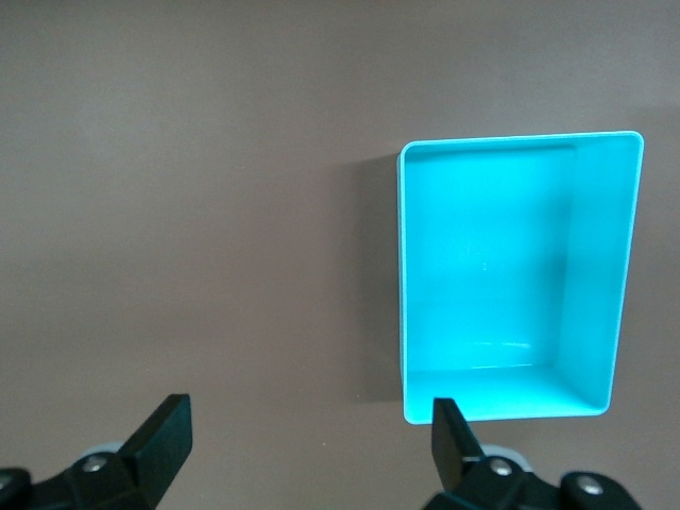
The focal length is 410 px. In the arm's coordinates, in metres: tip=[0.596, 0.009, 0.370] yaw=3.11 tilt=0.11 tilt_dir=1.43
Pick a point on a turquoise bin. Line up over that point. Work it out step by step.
Turquoise bin: pixel (515, 223)
Going straight down, the gripper lands at: (334, 238)
Error right in the picture ≈ 0.232 m
Error up in the picture ≈ 0.017 m
Picture right, in the arm's axes = (cos(yaw), sin(yaw)) = (cos(3.11), sin(3.11)) = (-1.000, 0.032)
Picture up, in the arm's axes = (-sin(yaw), cos(yaw)) = (-0.032, -1.000)
Move = error right × picture right + error up × picture up = 0.232 × (-1.000, 0.032) + 0.017 × (-0.032, -1.000) = (-0.233, -0.010) m
New position = tip + move = (0.596, 0.009) + (-0.233, -0.010) = (0.363, -0.001) m
Length of the move = √((-0.233)² + (-0.010)²) = 0.233 m
Lined up before moving (within 0.02 m)? 0.233 ≥ 0.02, so no
